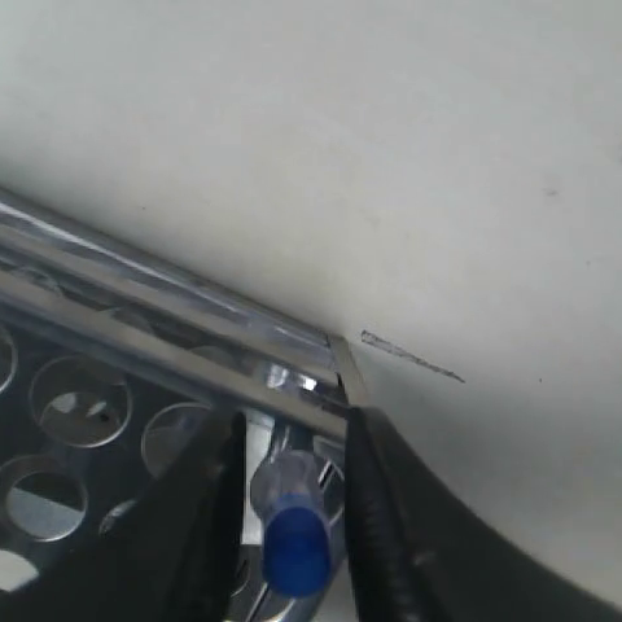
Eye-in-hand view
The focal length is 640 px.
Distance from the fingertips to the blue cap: 0.027 m.
